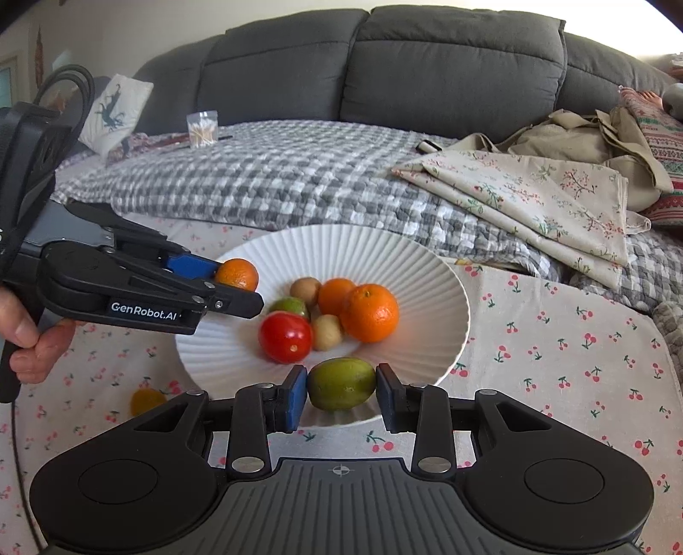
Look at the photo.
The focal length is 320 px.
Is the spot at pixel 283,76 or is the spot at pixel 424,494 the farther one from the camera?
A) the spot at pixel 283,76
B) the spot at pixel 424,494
A
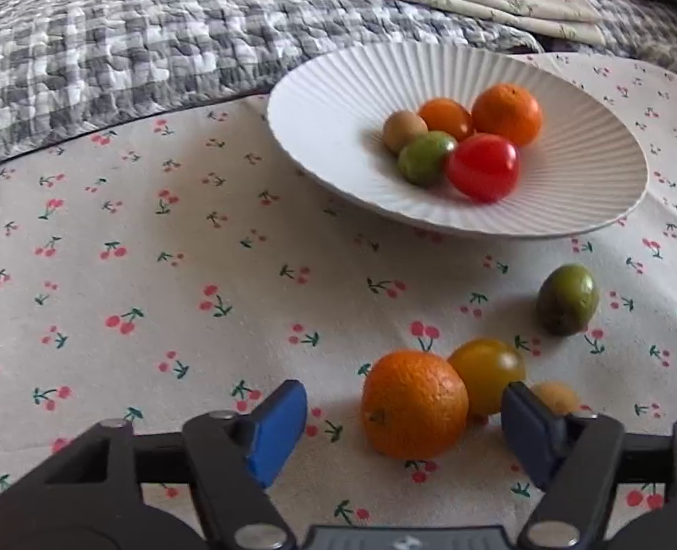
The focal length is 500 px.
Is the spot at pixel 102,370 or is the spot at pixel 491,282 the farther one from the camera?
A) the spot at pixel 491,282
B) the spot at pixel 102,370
A
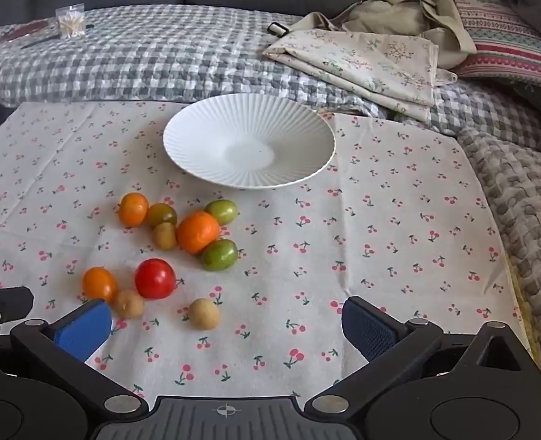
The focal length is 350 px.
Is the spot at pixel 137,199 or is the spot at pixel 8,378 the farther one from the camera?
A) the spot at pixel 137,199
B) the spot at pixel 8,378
A
